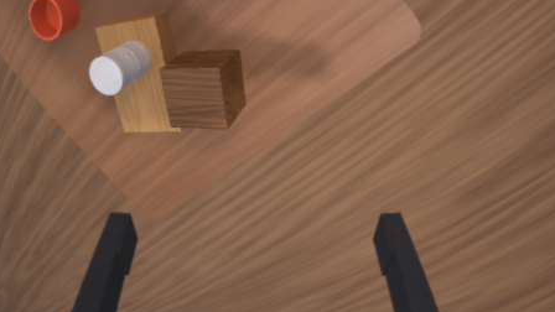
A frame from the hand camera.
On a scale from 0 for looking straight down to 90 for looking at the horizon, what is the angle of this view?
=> 34 degrees
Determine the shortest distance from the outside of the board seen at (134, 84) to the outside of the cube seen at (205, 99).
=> 0.6 cm
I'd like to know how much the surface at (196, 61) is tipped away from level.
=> 90 degrees
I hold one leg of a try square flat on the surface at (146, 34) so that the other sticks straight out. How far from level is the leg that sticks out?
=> 90 degrees
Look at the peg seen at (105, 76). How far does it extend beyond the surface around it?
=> 3.4 cm
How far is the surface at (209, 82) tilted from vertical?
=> 90 degrees
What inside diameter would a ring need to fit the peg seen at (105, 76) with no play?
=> 2.4 cm
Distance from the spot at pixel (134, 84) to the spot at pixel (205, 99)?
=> 6.3 cm
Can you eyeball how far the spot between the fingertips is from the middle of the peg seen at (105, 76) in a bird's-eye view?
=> 11.5 cm
